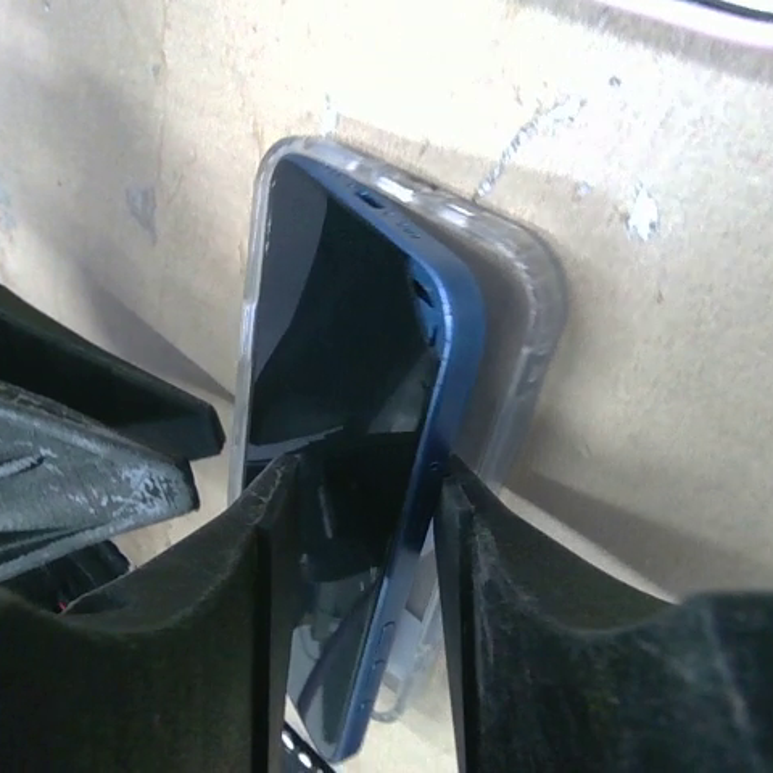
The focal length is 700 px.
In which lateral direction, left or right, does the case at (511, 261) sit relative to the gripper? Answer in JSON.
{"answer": "right"}
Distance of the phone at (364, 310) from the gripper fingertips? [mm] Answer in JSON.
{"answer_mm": 34}
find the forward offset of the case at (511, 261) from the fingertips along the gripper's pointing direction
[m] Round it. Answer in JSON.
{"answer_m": 0.02}
